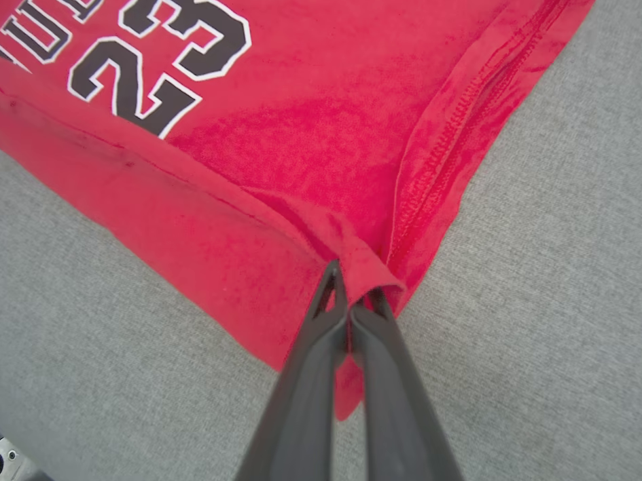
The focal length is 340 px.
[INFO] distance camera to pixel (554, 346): 0.140 m
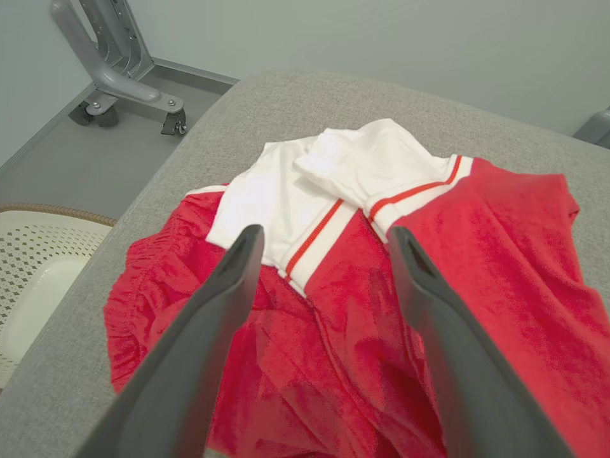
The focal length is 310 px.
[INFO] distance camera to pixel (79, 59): 0.636 m
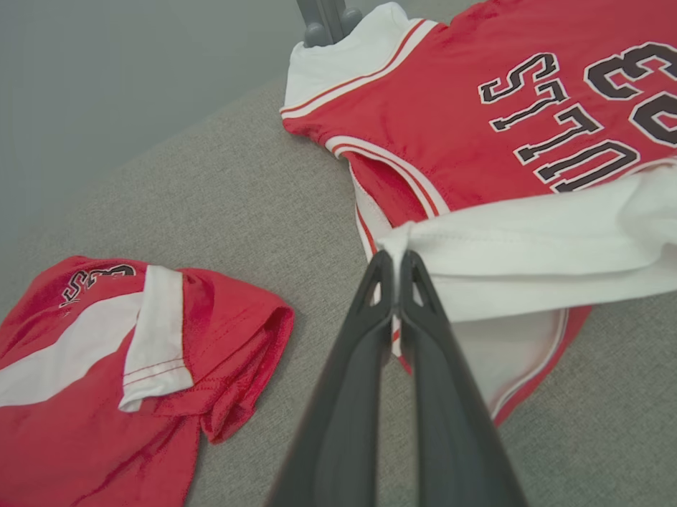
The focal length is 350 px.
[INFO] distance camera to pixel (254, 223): 0.261 m
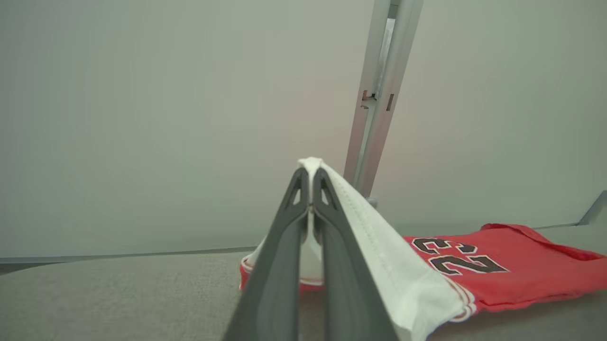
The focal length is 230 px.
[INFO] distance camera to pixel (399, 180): 0.563 m
